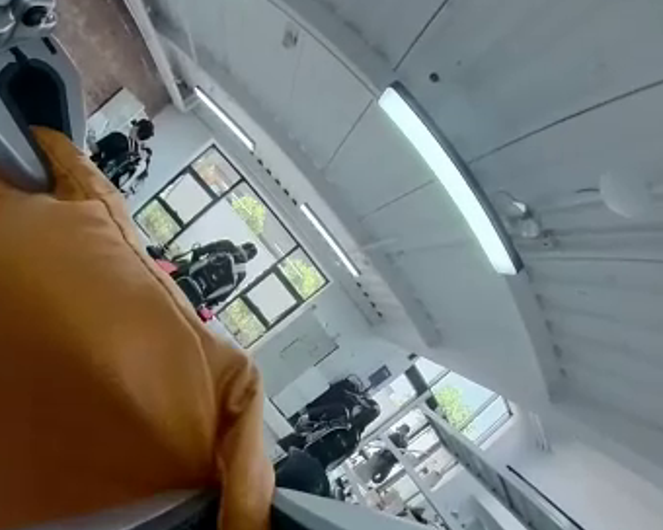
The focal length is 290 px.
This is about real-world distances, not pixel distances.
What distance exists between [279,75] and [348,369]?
465.5 cm

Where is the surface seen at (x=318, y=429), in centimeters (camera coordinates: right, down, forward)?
(-4.7, 119.3, 195.5)

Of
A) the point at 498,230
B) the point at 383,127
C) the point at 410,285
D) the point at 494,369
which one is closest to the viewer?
the point at 498,230

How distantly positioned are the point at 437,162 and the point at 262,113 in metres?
2.673

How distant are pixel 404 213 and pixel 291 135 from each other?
5.604 feet

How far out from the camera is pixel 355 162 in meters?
3.063

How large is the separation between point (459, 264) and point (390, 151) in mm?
1129

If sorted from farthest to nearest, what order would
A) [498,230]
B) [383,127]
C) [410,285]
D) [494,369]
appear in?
[410,285]
[494,369]
[383,127]
[498,230]

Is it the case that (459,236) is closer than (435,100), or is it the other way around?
(435,100)

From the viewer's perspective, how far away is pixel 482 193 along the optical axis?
1591 millimetres

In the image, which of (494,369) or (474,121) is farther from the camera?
(494,369)

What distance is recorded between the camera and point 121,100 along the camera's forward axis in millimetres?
3692

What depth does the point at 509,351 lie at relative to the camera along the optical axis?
8.818 ft

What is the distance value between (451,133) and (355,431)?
6.912 feet

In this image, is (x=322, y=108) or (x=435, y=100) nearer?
(x=435, y=100)

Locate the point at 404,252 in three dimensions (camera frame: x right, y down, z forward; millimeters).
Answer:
(822, -154, 3479)

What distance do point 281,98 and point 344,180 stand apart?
1115mm

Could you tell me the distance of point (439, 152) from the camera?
1.587 metres

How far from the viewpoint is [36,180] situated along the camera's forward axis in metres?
0.129

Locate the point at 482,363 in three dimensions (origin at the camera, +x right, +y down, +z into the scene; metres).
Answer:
(1.751, 1.013, 3.200)

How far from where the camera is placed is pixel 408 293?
396.4 cm

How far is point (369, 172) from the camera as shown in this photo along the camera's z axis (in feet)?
9.841

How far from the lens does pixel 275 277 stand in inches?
210.18
